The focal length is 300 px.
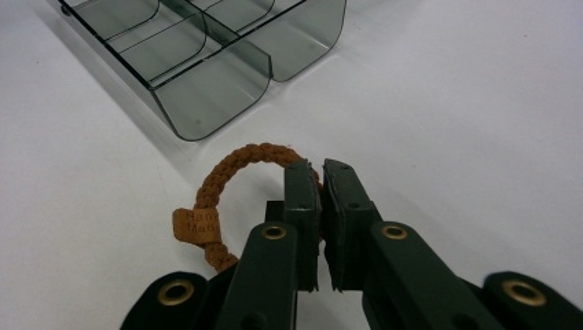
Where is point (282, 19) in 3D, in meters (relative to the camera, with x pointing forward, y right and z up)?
(0.141, -0.004, 0.068)

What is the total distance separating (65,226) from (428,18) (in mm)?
249

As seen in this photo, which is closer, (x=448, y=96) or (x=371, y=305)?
(x=371, y=305)

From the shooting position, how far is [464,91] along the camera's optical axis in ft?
0.56

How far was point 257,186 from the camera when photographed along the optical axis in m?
0.14

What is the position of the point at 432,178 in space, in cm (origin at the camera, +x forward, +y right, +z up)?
(14.1, 6.7, -0.6)

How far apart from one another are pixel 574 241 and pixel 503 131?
0.193 ft

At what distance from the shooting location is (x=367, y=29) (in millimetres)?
204

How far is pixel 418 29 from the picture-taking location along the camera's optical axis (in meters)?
0.20

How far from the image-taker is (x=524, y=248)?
0.12m

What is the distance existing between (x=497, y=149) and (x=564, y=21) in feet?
0.44

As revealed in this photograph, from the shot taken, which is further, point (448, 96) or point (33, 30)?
point (33, 30)

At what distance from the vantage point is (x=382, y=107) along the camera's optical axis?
6.53 inches

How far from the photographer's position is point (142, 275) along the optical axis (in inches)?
4.75

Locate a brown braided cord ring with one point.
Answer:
[227,168]

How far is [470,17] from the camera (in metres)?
0.21

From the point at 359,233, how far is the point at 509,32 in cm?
20.9

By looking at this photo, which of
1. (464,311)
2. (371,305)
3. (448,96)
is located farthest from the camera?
(448,96)
